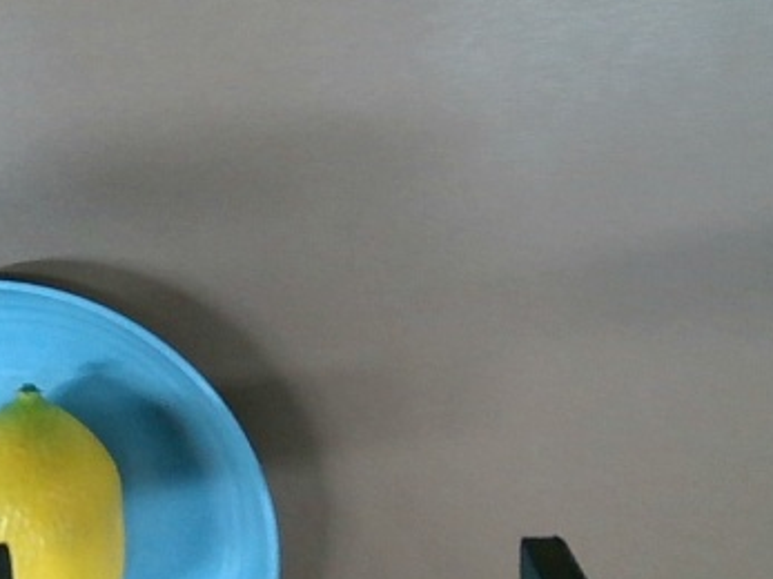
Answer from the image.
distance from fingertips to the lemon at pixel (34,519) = 13.2 cm
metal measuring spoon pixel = no metal measuring spoon in view
